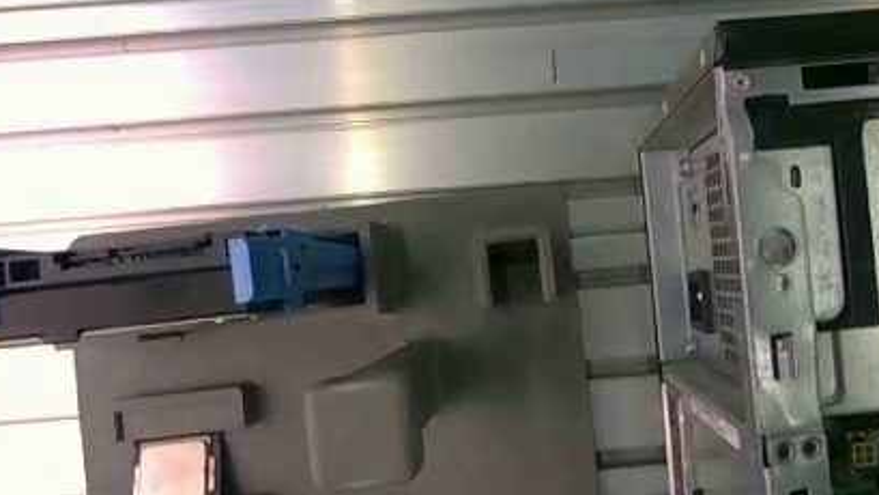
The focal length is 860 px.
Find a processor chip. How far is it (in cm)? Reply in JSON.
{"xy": [175, 470], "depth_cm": 35.5}
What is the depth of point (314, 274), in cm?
27.0
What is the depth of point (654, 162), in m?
0.371
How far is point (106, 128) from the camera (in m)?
0.378
